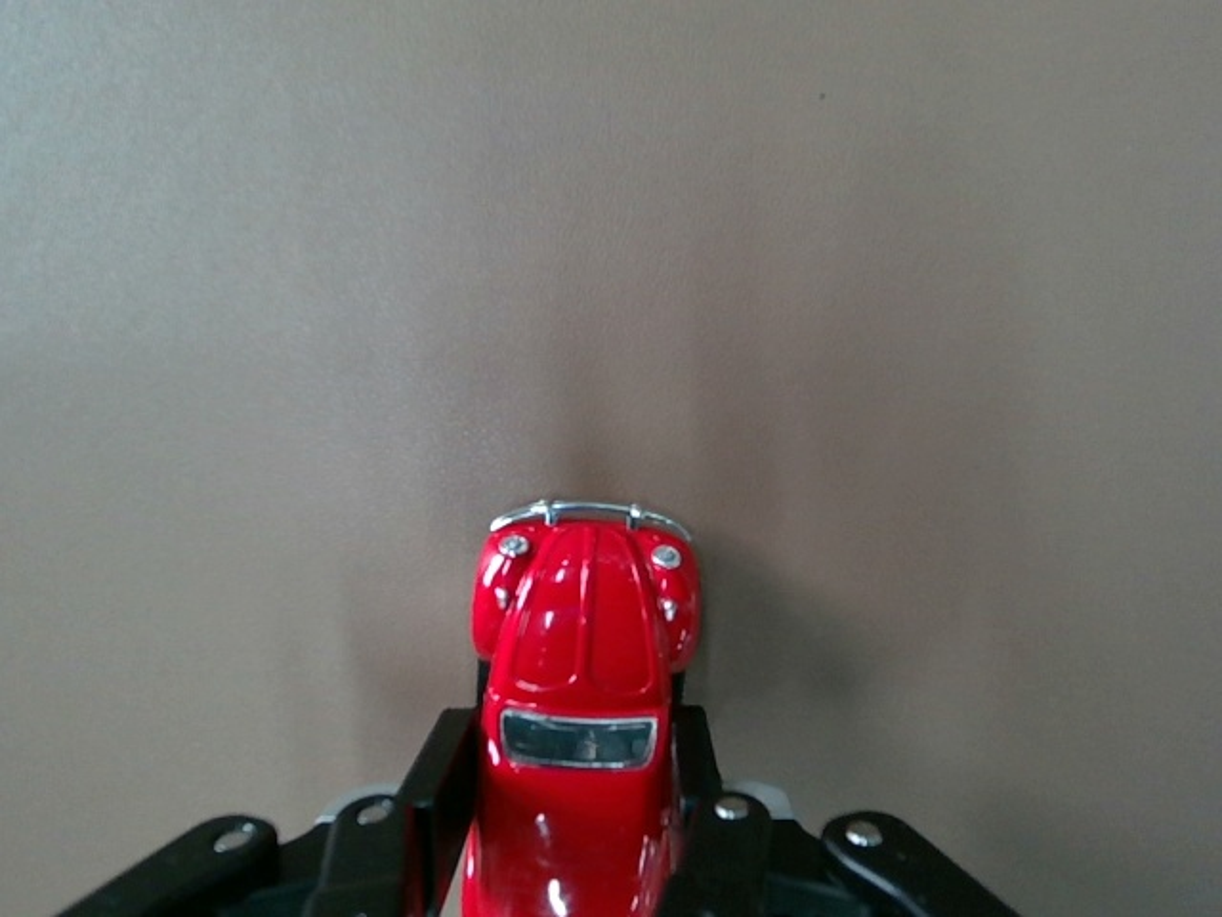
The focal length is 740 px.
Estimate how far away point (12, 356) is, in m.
0.150
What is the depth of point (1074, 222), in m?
0.155
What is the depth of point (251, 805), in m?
0.165
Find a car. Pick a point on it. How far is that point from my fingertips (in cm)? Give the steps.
Where the fingertips would meet: at (570, 746), depth ≈ 16.4 cm
Car: at (587, 587), depth ≈ 13.9 cm
Ahead = object depth − fingertip depth = 13.9 − 16.4 = -2.5 cm
Right of the fingertips ≈ 0.5 cm
Down from the fingertips ≈ -4.0 cm
Straight-line distance = √(ahead² + right² + down²) = √((-2.5)² + 0.5² + (-4.0)²) = 4.7 cm
